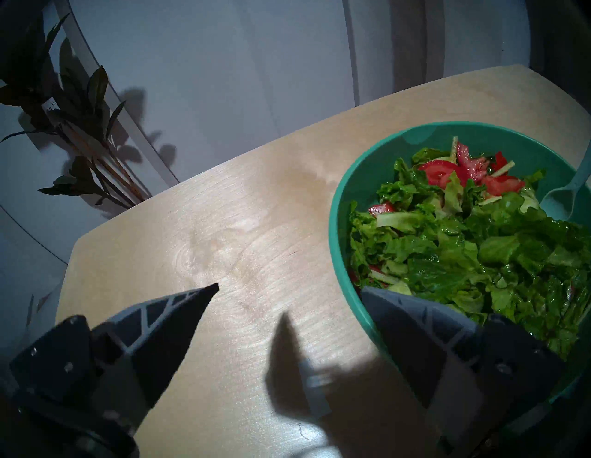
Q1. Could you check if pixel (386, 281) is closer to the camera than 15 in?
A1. Yes.

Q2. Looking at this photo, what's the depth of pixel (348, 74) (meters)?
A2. I'd estimate 1.247 m.

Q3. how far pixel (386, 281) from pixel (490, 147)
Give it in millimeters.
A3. Roughly 166 mm in a straight line.

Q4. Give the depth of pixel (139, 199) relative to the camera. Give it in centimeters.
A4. Roughly 121.8 cm.

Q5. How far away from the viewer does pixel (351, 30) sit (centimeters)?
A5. Approximately 121.3 cm.

